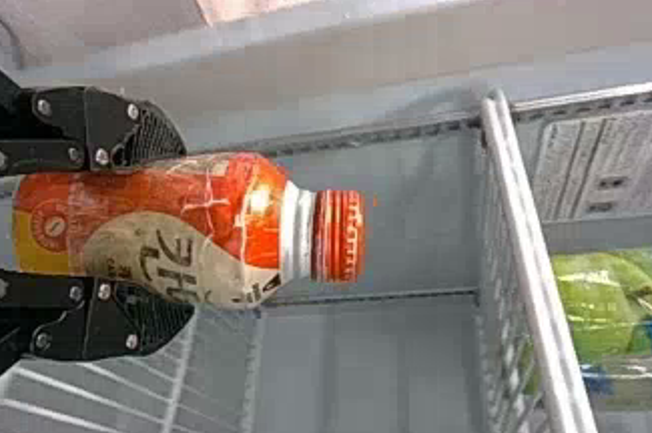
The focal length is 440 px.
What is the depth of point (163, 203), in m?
0.139
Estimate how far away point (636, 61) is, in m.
0.265
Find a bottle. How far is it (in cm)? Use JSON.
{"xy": [199, 227], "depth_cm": 13.5}
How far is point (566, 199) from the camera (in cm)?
37.8
